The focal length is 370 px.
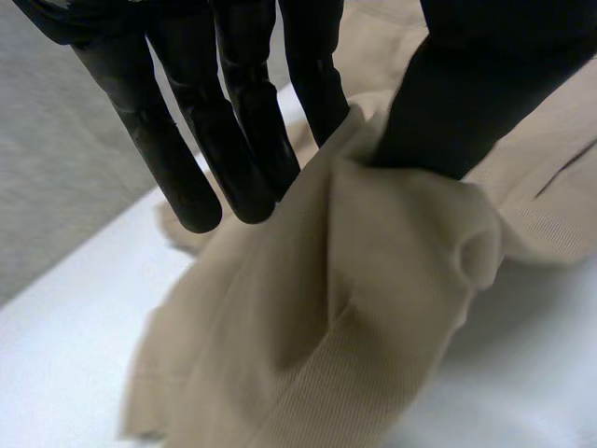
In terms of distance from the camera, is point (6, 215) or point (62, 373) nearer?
point (62, 373)

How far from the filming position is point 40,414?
29.4 centimetres

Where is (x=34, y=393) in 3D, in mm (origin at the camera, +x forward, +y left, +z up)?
(321, 234, -147)

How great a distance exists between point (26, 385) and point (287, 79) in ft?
2.304

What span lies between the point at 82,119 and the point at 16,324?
1.043ft

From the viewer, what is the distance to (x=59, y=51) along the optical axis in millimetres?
545

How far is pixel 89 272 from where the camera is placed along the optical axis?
0.493m

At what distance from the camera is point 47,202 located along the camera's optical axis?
1.869 feet

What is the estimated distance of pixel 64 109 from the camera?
563 millimetres

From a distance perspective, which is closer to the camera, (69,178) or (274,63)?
(69,178)

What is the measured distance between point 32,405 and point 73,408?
5.6 centimetres

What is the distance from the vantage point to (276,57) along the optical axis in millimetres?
779

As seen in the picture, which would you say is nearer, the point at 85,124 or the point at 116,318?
the point at 116,318

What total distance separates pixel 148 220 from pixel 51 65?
0.905ft

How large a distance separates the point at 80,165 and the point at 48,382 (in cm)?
38.1

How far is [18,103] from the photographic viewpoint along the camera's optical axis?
52.6 centimetres

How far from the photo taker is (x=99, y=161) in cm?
60.6

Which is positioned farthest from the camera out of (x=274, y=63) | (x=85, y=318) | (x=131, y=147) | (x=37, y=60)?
(x=274, y=63)

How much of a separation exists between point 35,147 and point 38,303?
236mm

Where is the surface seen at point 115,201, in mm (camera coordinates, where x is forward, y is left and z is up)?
(633, 320, 45)

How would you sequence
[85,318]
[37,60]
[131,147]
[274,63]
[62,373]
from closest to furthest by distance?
[62,373] < [85,318] < [37,60] < [131,147] < [274,63]

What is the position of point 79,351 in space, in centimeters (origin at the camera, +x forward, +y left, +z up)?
(34.2, 20.7, -11.7)

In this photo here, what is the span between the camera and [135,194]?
65.2cm
